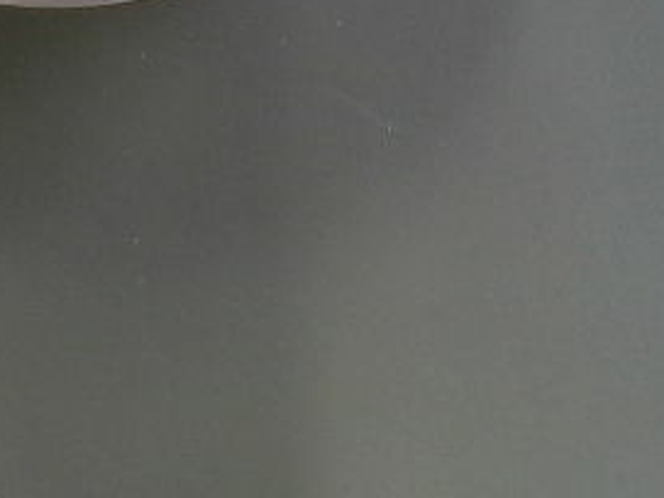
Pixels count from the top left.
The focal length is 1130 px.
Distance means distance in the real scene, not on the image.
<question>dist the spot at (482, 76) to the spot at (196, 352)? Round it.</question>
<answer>11 cm.</answer>
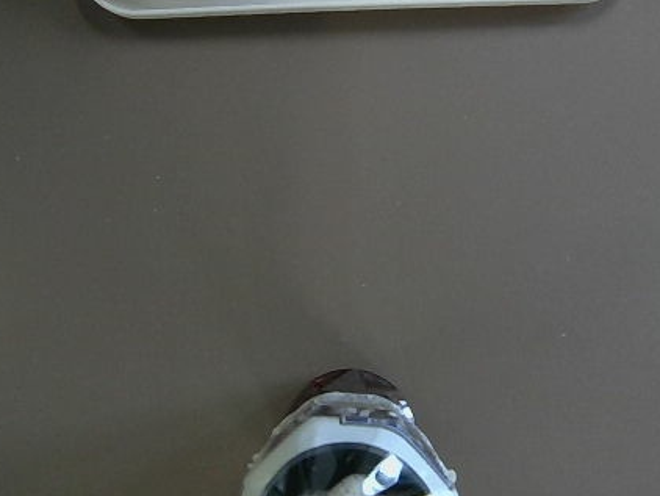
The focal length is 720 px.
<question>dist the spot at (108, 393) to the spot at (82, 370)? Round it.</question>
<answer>2 cm.</answer>
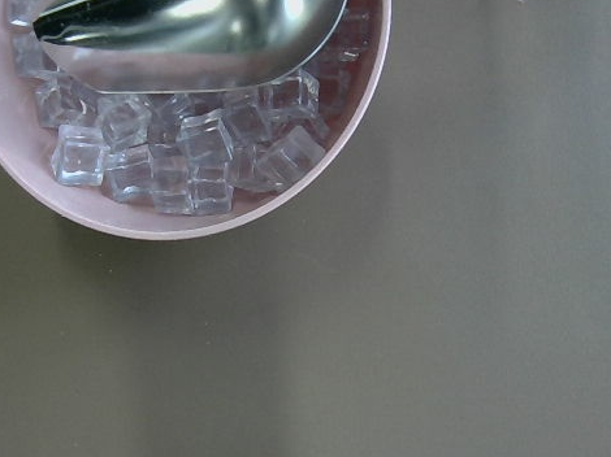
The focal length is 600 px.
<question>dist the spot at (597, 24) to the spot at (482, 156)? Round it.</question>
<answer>10 cm.</answer>
